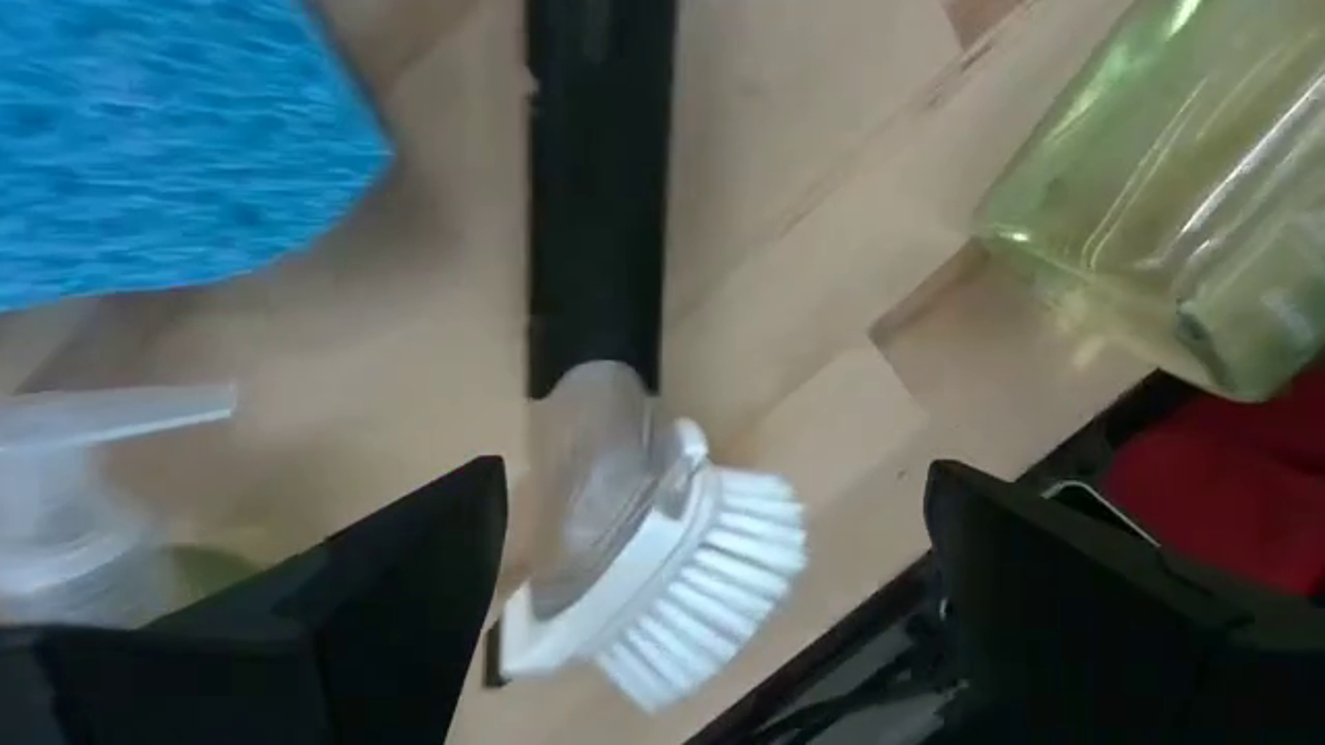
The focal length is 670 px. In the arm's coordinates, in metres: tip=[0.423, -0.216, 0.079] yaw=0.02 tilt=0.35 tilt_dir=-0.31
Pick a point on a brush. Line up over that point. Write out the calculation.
Brush: at (669, 551)
Where the gripper would land: (665, 407)
Gap right in the image ≈ -0.002 m
Gap up in the image ≈ -0.032 m
Image right, in the arm's axes = (cos(yaw), sin(yaw)) = (cos(0.02), sin(0.02)) = (1.000, 0.020)
Image up, in the arm's axes = (-sin(yaw), cos(yaw)) = (-0.020, 1.000)
Move = gap right × image right + gap up × image up = -0.002 × (1.000, 0.020) + (-0.032) × (-0.020, 1.000) = (-0.001, -0.032) m
Target = tip + move = (0.423, -0.216) + (-0.001, -0.032) = (0.422, -0.248) m
Distance to move = √((-0.001)² + (-0.032)²) = 0.032 m
Lined up already (within 0.02 m)? 0.032 ≥ 0.02, so no
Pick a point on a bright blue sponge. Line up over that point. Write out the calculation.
Bright blue sponge: at (195, 152)
Where the gripper would land: (665, 407)
Gap right in the image ≈ -0.074 m
Gap up in the image ≈ 0.051 m
Image right, in the arm's axes = (cos(yaw), sin(yaw)) = (cos(0.02), sin(0.02)) = (1.000, 0.020)
Image up, in the arm's axes = (-sin(yaw), cos(yaw)) = (-0.020, 1.000)
Move = gap right × image right + gap up × image up = -0.074 × (1.000, 0.020) + 0.051 × (-0.020, 1.000) = (-0.075, 0.050) m
Target = tip + move = (0.423, -0.216) + (-0.075, 0.050) = (0.348, -0.166) m
Distance to move = √((-0.075)² + 0.050²) = 0.090 m
Lined up already (within 0.02 m)? 0.090 ≥ 0.02, so no
